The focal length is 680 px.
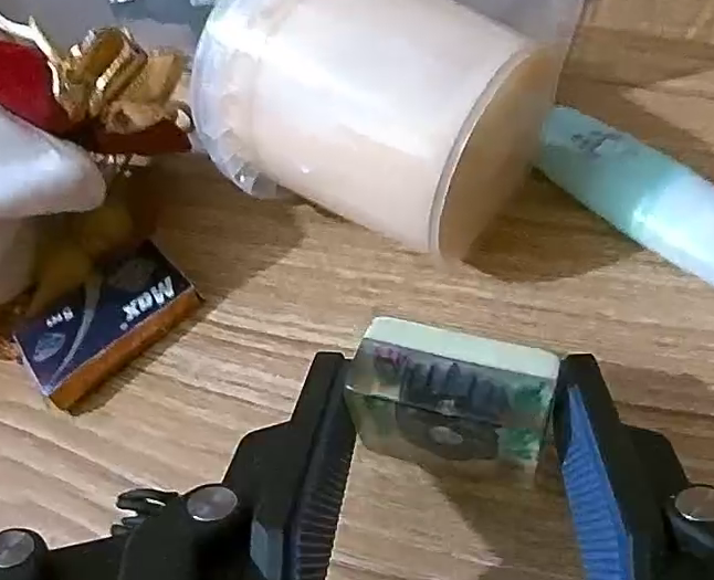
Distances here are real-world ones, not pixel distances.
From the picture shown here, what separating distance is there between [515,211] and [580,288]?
29 mm

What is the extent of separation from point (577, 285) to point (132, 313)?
0.108m

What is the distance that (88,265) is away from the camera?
17.8 cm

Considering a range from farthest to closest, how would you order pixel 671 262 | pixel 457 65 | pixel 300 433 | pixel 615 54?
pixel 615 54, pixel 671 262, pixel 457 65, pixel 300 433

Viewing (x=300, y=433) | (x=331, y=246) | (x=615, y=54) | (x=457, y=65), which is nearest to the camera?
(x=300, y=433)

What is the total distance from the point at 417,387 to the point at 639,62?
0.466 ft

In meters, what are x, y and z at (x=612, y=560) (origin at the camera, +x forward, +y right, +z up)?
(0.072, 0.029, -0.033)

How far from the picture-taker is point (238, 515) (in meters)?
0.078

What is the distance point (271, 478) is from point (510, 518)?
0.193 feet

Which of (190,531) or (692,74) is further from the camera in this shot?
(692,74)

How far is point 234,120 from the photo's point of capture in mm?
147

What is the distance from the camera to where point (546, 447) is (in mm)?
128

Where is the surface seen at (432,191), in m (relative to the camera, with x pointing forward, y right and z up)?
(0.129, 0.014, 0.019)

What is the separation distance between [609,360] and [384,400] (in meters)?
0.053

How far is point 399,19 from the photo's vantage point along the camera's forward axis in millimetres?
133

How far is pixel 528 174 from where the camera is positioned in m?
0.171

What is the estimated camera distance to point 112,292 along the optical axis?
0.563 ft

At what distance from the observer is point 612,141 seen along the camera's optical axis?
0.519 ft

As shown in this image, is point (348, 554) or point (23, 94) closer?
point (348, 554)

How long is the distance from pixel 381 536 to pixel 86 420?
7.9cm

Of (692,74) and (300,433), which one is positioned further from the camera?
(692,74)

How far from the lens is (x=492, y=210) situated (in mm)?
159

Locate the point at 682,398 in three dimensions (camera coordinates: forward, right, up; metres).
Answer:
(0.128, 0.066, -0.024)
